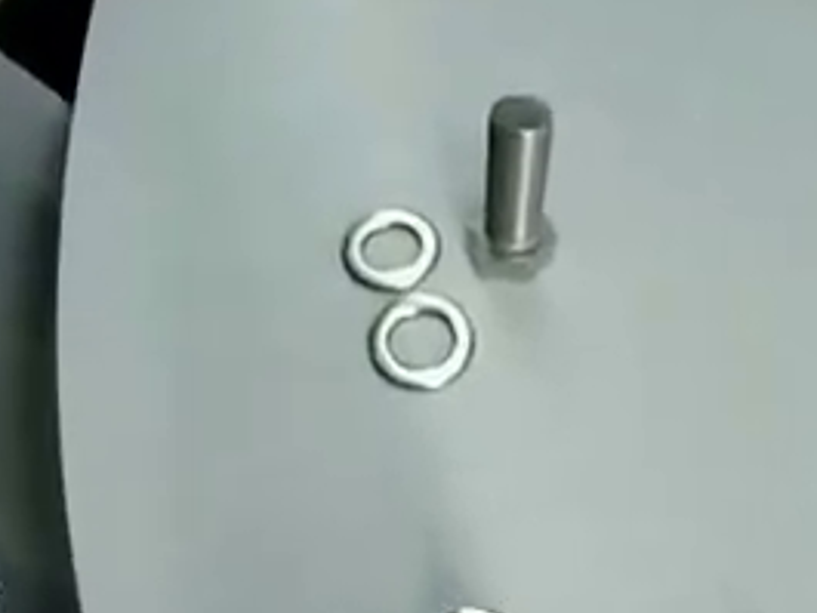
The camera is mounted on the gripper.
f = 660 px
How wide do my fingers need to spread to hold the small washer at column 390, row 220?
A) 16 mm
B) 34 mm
B) 34 mm
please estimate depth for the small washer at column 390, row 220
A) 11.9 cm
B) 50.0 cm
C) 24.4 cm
C) 24.4 cm
